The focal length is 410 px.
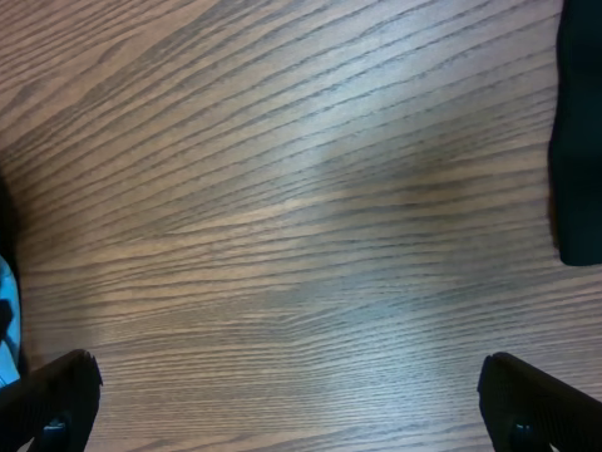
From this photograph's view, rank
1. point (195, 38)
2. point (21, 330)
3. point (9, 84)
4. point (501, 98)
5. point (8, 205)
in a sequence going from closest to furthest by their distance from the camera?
1. point (501, 98)
2. point (195, 38)
3. point (9, 84)
4. point (8, 205)
5. point (21, 330)

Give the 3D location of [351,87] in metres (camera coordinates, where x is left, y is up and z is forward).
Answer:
(-0.027, 0.074, 0.218)

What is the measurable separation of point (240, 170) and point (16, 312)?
0.744ft

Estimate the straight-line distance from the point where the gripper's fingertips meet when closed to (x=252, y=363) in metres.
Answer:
0.201

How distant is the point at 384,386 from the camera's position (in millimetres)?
265

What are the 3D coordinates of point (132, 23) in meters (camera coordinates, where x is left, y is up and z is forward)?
(0.099, 0.119, 0.234)

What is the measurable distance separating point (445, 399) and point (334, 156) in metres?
0.167

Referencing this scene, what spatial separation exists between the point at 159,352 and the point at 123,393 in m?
0.059

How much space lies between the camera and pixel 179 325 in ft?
0.947

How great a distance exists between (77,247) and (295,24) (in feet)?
0.708

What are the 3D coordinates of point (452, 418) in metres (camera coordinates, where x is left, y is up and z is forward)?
(-0.096, -0.122, 0.260)

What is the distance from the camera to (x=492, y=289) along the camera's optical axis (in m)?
0.231

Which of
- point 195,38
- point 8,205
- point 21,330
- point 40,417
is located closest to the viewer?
point 40,417

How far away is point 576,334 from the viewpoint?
228mm

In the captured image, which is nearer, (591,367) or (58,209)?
(591,367)

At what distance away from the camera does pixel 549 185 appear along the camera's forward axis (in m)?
0.210

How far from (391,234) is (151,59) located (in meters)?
0.175

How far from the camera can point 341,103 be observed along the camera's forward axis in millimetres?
221

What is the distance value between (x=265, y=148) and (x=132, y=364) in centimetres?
20.1

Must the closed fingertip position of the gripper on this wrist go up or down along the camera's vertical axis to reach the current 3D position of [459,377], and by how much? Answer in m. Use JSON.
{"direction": "down", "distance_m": 0.058}

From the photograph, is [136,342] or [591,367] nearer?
[591,367]

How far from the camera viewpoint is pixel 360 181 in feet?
0.758

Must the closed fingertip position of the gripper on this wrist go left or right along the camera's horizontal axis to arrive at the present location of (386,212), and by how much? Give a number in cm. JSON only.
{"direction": "right", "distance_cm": 5.2}

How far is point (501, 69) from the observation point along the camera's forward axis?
200 mm

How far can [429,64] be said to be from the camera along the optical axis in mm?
206

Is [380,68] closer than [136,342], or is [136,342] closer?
[380,68]

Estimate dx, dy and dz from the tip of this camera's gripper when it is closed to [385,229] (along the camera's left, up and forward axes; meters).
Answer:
(-0.052, 0.033, 0.141)
